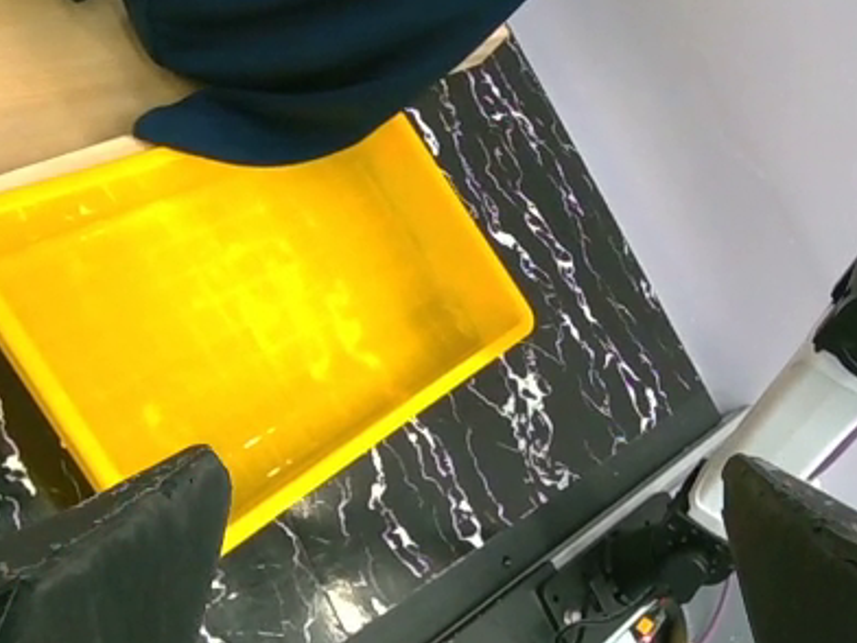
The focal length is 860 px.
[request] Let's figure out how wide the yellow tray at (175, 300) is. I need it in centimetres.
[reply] 24.5 centimetres
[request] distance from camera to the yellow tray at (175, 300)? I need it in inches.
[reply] 23.6 inches
